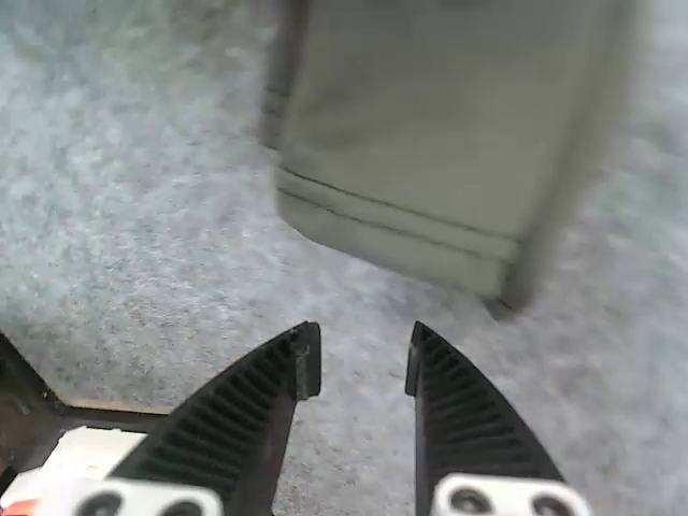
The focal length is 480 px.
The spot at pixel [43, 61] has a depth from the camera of fifteen centimetres.
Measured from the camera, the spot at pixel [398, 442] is twenty-one centimetres away.
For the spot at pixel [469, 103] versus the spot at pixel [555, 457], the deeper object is the spot at pixel [555, 457].
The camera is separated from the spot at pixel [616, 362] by twenty centimetres.
